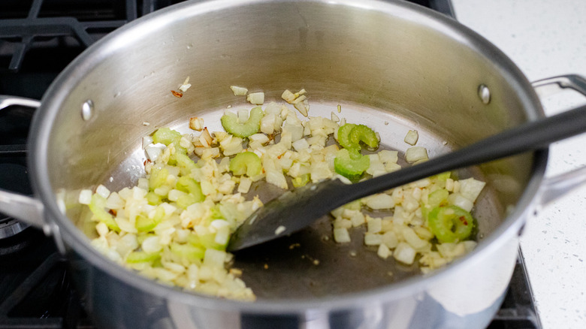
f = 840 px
Would you say the chopped celery at (450, 223) is wider than 0.49 in? Reply YES or NO.

YES

Tell me how far into the scene the chopped celery at (450, 223) sits, measured from the camera.

About 18.4 in.

